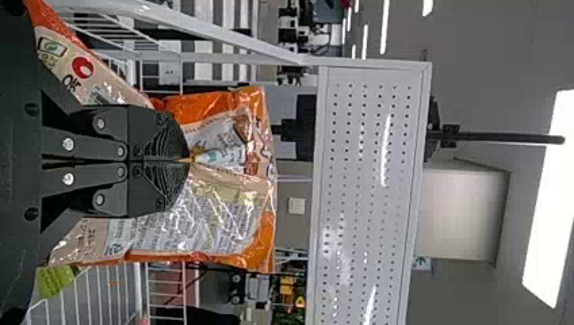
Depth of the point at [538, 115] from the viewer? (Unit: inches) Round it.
76 in

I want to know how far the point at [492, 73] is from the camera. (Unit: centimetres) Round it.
246 cm

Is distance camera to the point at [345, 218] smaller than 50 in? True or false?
true

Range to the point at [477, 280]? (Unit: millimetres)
2442 mm

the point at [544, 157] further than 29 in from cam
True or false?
true

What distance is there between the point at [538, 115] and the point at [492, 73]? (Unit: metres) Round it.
0.68 m

